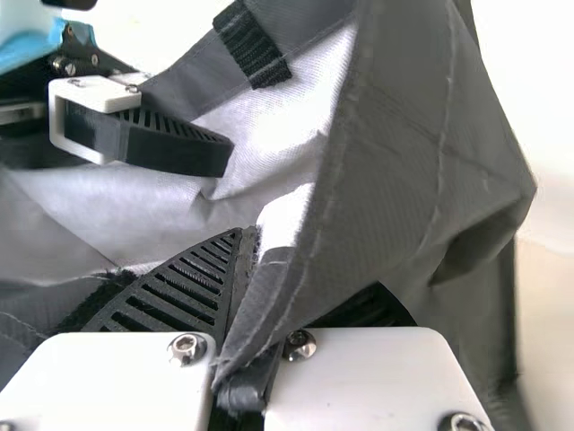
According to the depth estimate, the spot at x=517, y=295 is 36.7 cm from the camera.
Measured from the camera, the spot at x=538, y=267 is 38.7 cm away.
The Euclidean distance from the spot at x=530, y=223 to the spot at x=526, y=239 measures 3.1 cm.
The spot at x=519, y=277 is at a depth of 38.7 cm.
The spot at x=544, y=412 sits 30.5 cm from the camera.
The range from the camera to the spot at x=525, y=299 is 36.5 cm.
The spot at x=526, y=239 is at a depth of 41.0 cm.
